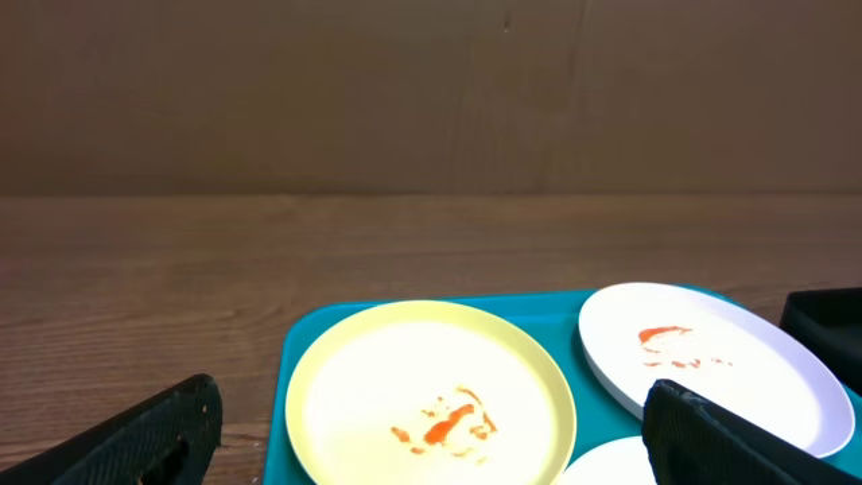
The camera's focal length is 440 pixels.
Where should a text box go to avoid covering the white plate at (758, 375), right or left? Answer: left
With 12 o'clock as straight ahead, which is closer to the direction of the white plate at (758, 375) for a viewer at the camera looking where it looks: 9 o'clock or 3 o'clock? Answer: 3 o'clock
